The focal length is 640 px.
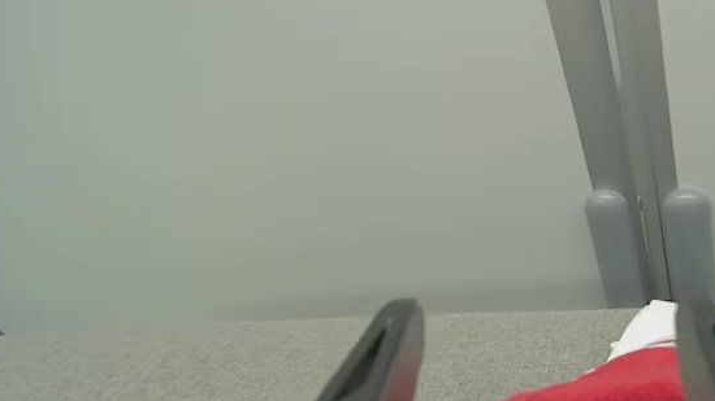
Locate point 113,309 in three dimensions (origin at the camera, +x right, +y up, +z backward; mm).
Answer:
(-319, -152, -961)

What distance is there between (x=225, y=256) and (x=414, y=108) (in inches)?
13.13

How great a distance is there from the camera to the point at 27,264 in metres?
0.967

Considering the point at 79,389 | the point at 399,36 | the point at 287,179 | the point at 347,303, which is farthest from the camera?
the point at 347,303

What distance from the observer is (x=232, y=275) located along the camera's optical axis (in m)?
0.820

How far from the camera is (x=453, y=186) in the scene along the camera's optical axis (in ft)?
1.989

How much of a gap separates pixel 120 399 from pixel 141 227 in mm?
467

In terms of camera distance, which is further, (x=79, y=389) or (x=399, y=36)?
(x=399, y=36)

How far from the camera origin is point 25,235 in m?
0.923

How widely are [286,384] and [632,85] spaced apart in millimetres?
333

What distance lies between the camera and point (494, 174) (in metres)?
0.577

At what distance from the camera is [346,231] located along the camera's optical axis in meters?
0.697

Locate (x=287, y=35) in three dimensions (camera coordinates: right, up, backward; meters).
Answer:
(-0.053, 0.136, -0.582)

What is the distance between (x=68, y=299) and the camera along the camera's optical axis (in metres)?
0.988

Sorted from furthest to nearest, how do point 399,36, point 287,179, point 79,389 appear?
1. point 287,179
2. point 399,36
3. point 79,389

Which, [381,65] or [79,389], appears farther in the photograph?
[381,65]

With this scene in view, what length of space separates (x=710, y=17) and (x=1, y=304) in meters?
1.033

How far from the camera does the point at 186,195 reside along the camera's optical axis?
759 mm

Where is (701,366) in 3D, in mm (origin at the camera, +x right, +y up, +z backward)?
(48, -24, -81)

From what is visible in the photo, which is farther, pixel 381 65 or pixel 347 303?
pixel 347 303

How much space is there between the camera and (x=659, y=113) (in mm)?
469

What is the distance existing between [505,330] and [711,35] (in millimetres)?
271

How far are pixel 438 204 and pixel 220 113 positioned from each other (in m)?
0.222
